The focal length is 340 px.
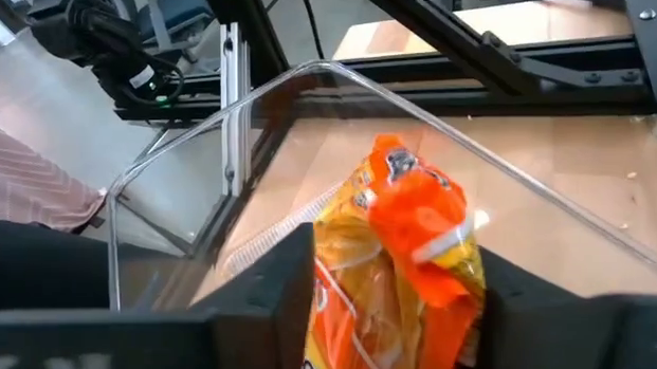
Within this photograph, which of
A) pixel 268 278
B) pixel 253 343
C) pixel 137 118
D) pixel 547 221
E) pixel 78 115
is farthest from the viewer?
pixel 78 115

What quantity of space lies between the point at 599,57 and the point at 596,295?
0.624 feet

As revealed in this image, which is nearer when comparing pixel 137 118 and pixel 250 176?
pixel 250 176

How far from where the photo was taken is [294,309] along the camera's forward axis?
0.07m

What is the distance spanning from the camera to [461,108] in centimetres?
28.8

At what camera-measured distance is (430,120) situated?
0.29 meters

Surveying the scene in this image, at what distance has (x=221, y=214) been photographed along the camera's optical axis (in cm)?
30.3

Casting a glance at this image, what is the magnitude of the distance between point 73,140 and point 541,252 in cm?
293.3

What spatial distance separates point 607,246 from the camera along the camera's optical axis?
0.627 ft

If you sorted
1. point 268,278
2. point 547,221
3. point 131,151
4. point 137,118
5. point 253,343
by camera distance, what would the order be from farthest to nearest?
1. point 131,151
2. point 137,118
3. point 547,221
4. point 268,278
5. point 253,343

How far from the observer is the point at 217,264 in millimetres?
272

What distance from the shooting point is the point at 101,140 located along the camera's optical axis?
225.7 cm

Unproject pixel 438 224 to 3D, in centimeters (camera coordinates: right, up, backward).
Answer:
(2.3, -0.9, -7.4)

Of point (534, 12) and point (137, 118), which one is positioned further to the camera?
point (137, 118)

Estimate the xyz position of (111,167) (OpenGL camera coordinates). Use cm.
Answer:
(-125.3, 9.8, -197.4)

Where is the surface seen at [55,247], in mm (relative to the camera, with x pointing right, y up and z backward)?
(-391, -91, -488)

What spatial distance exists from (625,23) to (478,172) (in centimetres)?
20.7

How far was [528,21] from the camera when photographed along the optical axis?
35.1cm

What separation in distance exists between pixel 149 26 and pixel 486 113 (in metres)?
2.03

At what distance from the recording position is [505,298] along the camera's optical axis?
6.1cm

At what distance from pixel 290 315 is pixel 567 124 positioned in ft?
0.89

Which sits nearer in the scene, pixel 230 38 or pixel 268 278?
pixel 268 278

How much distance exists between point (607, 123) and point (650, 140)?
0.03m
